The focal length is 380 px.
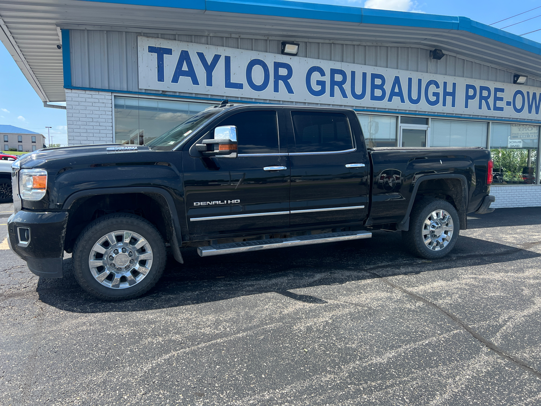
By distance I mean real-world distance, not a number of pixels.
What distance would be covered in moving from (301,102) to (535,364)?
25.9ft

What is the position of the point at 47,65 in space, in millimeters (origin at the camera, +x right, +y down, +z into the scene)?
(-6872, -4219, 11570)

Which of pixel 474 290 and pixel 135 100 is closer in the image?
pixel 474 290

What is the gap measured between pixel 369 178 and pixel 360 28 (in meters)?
5.90

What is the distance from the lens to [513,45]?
10289 millimetres

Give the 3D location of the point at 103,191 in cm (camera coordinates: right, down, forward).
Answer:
(-161, -11, 363)

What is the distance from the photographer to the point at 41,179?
11.4 feet

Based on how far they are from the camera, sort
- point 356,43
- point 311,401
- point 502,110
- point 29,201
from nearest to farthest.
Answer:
point 311,401, point 29,201, point 356,43, point 502,110

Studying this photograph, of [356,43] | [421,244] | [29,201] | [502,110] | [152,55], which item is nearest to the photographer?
[29,201]

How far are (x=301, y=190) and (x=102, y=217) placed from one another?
2.19m

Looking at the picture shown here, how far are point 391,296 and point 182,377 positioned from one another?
2363mm

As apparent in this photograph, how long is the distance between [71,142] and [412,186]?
6.56 meters

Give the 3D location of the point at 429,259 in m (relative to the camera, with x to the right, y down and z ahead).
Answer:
(2.29, 0.81, 5.41)

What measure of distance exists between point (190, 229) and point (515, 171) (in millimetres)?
12682

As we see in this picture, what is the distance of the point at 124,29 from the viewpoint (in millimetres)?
7707

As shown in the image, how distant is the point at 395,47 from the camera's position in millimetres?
10539

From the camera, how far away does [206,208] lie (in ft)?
13.3

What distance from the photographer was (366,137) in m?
10.5

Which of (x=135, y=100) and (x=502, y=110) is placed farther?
(x=502, y=110)

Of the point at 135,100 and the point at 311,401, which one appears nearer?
the point at 311,401

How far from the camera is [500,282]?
445 cm

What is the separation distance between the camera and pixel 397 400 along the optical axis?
2.28 metres

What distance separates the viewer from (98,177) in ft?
11.9
